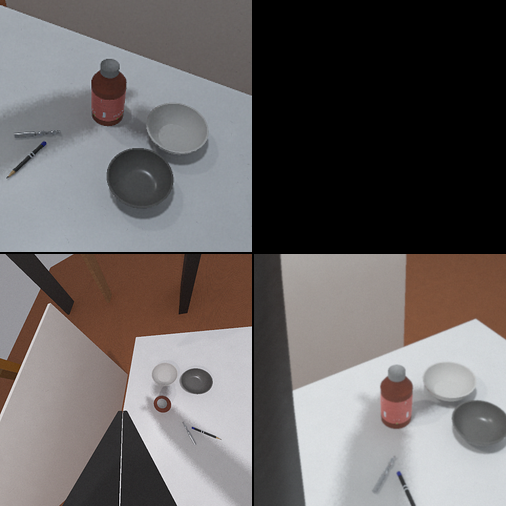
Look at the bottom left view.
**Question:** How much distance separates the camera from the bowl at (165, 374)?
**Answer:** around 44.6 cm

**Question:** Which sits in front relative to the camera, the bottle at (162, 404) or the spot at pixel (97, 359)?
**Answer:** the bottle at (162, 404)

**Question:** I need to know which of the spot at pixel (86, 396) and the spot at pixel (99, 346) is farther from the camera.
**Answer:** the spot at pixel (99, 346)

**Question:** How much farther away does the spot at pixel (112, 327) sit than the spot at pixel (47, 345)?
**Answer:** around 129.6 cm

**Question:** Let me know the depth of the pencil at (205, 433).
**Answer:** around 34.2 cm

**Question:** What distance separates the spot at pixel (171, 455) from the camera?
**Answer:** around 36.4 cm

